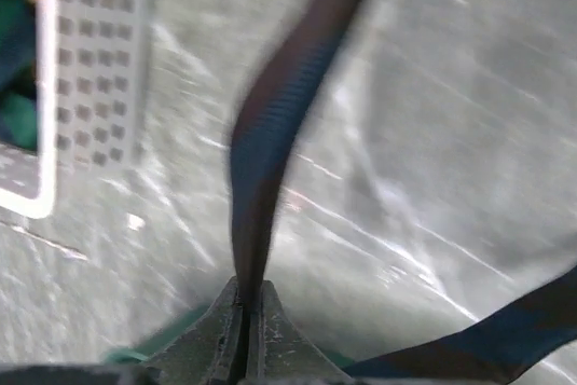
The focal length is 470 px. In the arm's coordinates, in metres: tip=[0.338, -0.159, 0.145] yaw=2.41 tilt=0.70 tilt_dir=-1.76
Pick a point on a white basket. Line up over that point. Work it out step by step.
White basket: pixel (95, 4)
Where the gripper would land: (360, 201)
Error right in the picture ≈ -0.134 m
Error up in the picture ≈ 0.104 m
Picture right, in the arm's axes = (cos(yaw), sin(yaw)) = (cos(2.41), sin(2.41)) = (-0.744, 0.668)
Picture up, in the arm's axes = (-sin(yaw), cos(yaw)) = (-0.668, -0.744)
Move = error right * picture right + error up * picture up = -0.134 * (-0.744, 0.668) + 0.104 * (-0.668, -0.744) = (0.030, -0.167) m
Goal = tip + move = (0.338, -0.159) + (0.030, -0.167) = (0.368, -0.326) m
Distance to move = sqrt(0.030^2 + (-0.167)^2) = 0.170 m
Lined up to begin with (within 0.02 m)? 0.170 >= 0.02, so no
